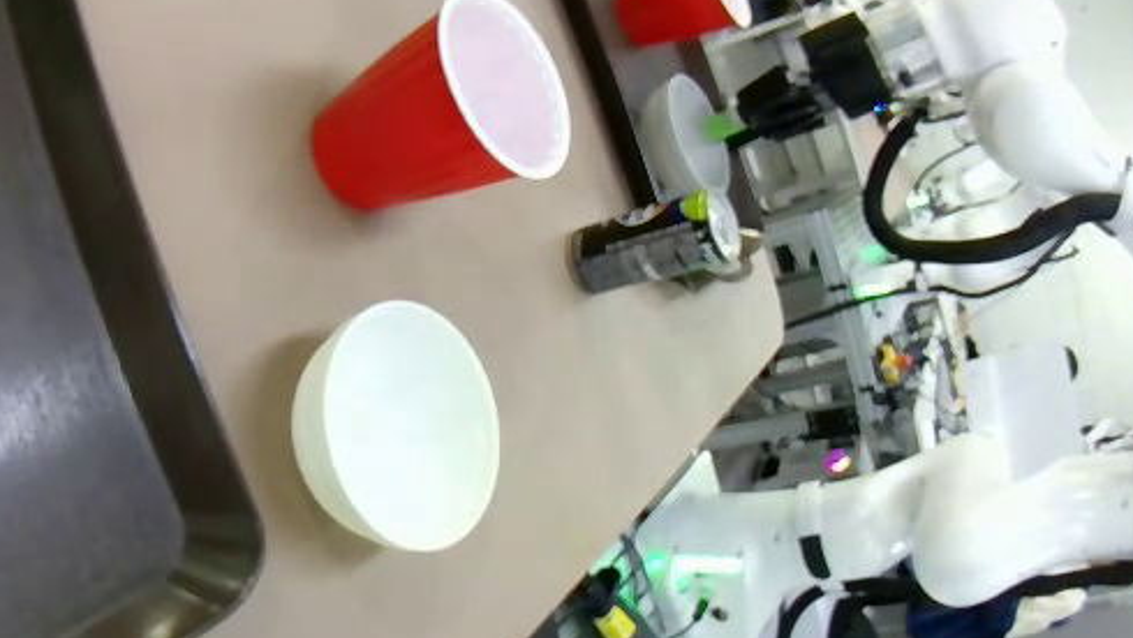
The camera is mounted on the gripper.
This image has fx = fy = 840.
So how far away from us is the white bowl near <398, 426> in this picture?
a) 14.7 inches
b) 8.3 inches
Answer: a
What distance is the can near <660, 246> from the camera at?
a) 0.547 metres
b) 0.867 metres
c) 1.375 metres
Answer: a
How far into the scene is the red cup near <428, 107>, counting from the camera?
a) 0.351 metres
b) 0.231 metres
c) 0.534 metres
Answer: a
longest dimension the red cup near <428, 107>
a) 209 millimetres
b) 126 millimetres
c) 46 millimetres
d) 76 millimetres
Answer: b
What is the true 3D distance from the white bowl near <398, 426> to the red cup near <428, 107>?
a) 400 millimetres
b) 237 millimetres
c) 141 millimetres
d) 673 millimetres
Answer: c
